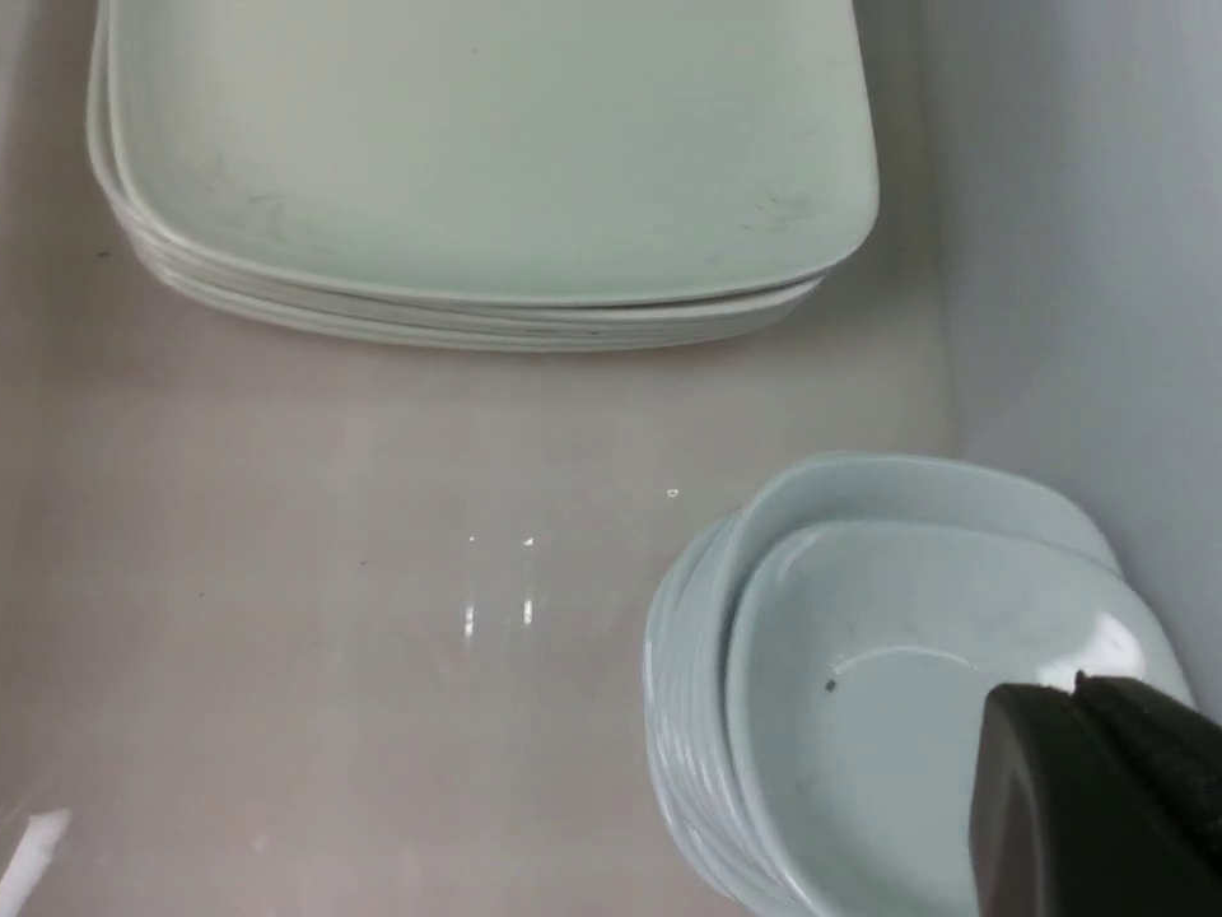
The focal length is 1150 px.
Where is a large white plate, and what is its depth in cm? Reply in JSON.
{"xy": [612, 154], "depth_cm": 36.7}
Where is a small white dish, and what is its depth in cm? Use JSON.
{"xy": [901, 613], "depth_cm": 33.2}
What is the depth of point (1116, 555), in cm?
33.4
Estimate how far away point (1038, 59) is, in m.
0.389
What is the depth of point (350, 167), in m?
0.349
